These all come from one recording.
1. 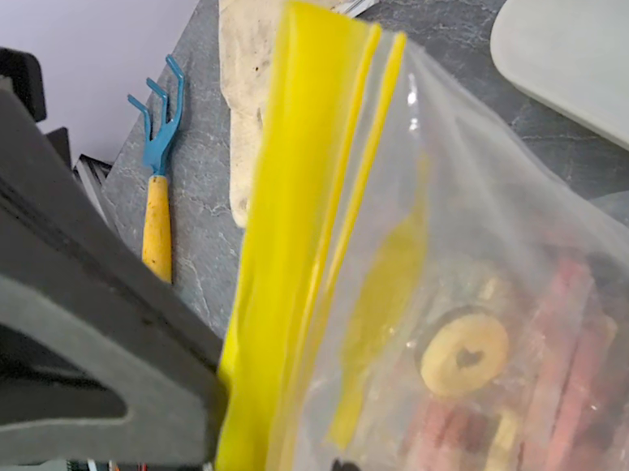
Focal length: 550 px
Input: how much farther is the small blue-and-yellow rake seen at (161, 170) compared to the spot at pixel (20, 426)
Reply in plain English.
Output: The range offset of the small blue-and-yellow rake seen at (161, 170) beyond the spot at pixel (20, 426) is 39.7 cm.
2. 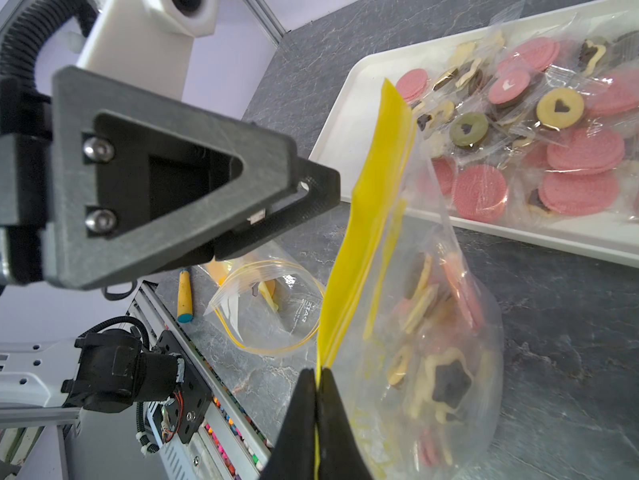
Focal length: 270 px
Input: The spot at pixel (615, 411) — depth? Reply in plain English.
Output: The camera sees the spot at pixel (615, 411) at a depth of 17.8 cm.
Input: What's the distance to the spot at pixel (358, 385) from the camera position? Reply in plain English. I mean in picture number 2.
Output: The camera is separated from the spot at pixel (358, 385) by 11.5 cm.
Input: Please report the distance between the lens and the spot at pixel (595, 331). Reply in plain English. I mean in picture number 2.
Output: Relative to the camera, the spot at pixel (595, 331) sits at a depth of 19.5 cm.
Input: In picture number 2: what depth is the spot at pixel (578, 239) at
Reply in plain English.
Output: The depth of the spot at pixel (578, 239) is 21.2 cm.
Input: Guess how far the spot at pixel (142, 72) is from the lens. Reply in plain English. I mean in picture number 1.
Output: As far as I can tell, the spot at pixel (142, 72) is 57.9 cm from the camera.
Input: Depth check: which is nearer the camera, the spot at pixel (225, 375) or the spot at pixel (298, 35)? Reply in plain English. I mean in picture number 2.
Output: Of the spot at pixel (225, 375) and the spot at pixel (298, 35), the shallower in depth is the spot at pixel (225, 375).
